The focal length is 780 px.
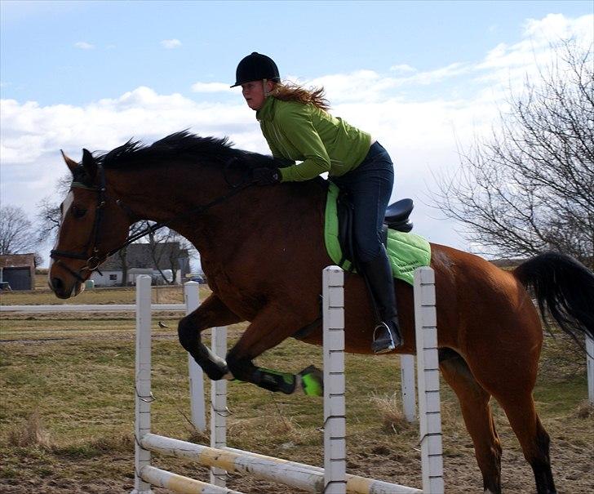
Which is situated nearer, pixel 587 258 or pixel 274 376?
pixel 274 376

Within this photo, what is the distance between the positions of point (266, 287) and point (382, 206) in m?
0.92

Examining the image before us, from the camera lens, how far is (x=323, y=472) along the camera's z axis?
397 centimetres

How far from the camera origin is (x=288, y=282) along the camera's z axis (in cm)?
459

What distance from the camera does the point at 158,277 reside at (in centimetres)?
6381

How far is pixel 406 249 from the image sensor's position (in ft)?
16.6

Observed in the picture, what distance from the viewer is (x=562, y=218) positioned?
1316 cm

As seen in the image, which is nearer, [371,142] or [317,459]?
[371,142]

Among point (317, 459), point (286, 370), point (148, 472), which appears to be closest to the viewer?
point (148, 472)

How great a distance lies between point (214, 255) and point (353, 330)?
0.97m

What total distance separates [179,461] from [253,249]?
3.17 m

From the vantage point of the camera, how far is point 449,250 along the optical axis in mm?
5418

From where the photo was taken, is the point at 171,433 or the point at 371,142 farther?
the point at 171,433

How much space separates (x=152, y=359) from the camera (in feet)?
40.0

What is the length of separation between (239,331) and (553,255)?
32.8 feet

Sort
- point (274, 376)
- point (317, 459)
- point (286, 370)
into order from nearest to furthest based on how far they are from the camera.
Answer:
point (274, 376) < point (317, 459) < point (286, 370)

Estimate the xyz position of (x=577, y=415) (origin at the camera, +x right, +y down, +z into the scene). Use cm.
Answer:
(326, 196, 912)

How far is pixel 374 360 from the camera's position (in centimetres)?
1308

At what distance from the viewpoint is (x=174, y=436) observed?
8102 mm

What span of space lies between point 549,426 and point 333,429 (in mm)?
5549

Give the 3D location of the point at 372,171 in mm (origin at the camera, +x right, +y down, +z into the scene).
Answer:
(477, -479, 4945)

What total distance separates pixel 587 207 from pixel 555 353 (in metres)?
2.54

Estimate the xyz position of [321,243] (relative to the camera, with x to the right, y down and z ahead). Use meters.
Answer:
(0.15, -0.02, 4.75)
